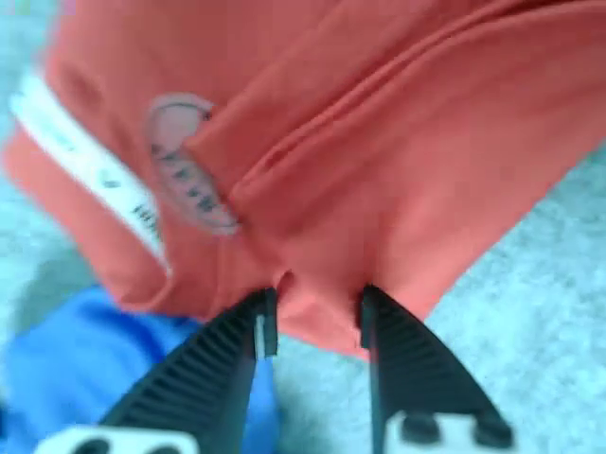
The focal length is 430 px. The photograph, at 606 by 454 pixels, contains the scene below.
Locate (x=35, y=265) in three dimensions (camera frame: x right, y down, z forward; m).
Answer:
(-0.093, 0.013, 0.150)

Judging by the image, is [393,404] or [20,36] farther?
[20,36]

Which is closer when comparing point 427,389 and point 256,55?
point 427,389

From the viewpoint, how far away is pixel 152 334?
0.462ft

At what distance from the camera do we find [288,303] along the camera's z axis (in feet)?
0.44

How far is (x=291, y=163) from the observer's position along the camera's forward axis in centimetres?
12.0

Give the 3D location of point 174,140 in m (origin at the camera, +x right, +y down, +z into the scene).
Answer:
(-0.036, -0.025, 0.121)

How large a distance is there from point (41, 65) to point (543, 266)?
16.4cm

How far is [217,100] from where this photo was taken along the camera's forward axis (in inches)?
4.83

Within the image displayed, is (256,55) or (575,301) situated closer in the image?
(256,55)

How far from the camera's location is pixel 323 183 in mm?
124

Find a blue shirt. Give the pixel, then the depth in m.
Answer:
(95,360), 0.149 m

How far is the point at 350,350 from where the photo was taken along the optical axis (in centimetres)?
13.9

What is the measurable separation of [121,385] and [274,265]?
7.7 centimetres

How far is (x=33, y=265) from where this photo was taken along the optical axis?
15.0 centimetres

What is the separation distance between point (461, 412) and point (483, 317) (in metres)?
0.08

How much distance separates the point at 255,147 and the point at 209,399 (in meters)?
0.07

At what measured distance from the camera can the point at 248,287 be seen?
5.22 inches
